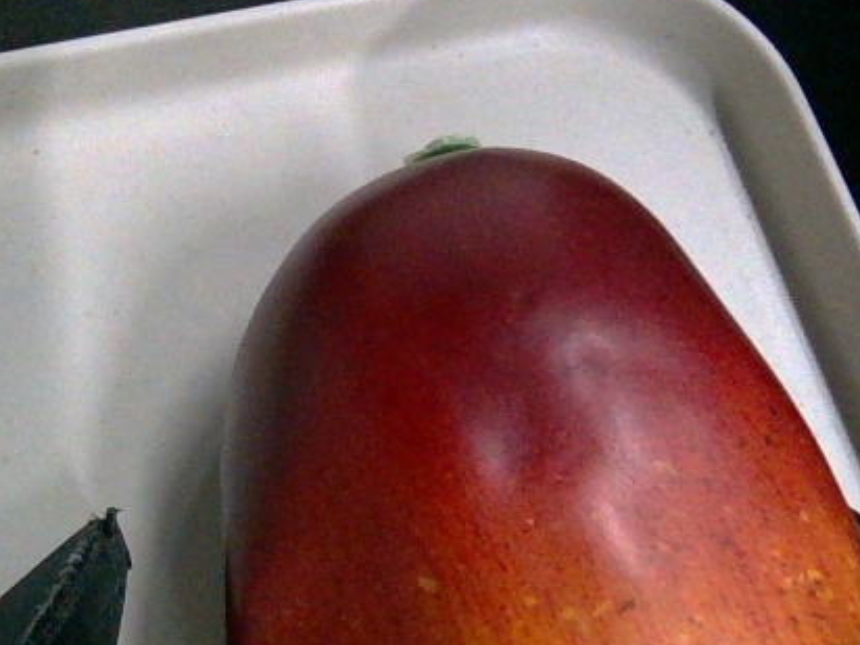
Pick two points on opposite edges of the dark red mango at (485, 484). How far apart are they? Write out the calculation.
Physical span ≈ 5.7 cm
Edge pixels: (228, 484), (835, 484)
Span in pixels = 835 − 228 = 607 px
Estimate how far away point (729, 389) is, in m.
0.074
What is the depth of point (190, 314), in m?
0.126
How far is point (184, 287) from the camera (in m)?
0.127
